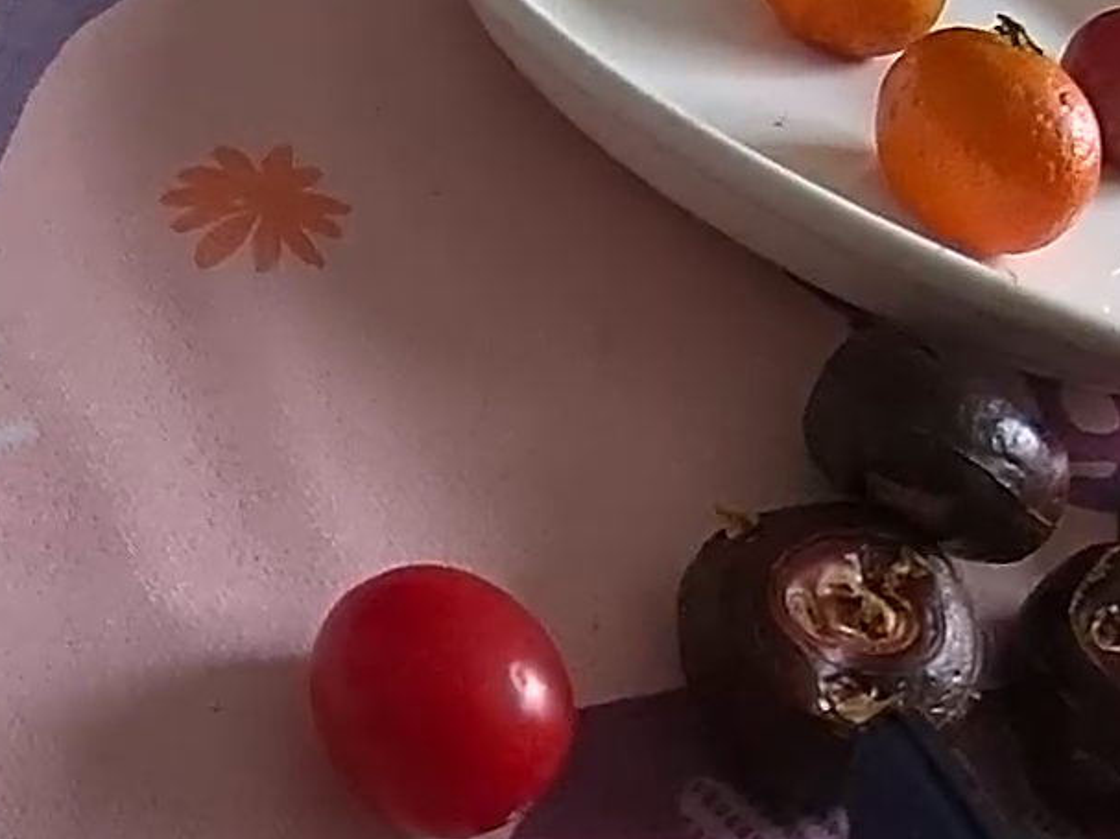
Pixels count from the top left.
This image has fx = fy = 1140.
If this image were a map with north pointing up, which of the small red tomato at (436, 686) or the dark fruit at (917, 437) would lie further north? The dark fruit.
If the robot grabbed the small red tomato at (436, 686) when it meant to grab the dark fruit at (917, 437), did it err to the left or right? Left.
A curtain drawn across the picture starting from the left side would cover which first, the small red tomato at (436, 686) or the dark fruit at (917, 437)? The small red tomato.
